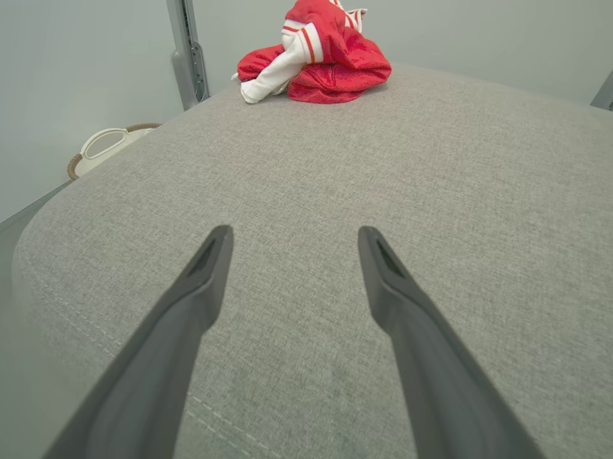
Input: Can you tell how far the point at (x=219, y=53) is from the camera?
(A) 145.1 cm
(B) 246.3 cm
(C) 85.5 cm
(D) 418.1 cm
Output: C
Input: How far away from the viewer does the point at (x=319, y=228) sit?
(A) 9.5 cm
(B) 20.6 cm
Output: B
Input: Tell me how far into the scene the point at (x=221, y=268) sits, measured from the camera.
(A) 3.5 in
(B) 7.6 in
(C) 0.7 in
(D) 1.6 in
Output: A
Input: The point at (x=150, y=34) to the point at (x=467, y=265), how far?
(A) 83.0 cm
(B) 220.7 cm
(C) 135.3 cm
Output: A
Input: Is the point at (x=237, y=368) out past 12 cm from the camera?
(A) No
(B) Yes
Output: B
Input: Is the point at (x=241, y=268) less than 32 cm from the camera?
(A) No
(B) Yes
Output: B
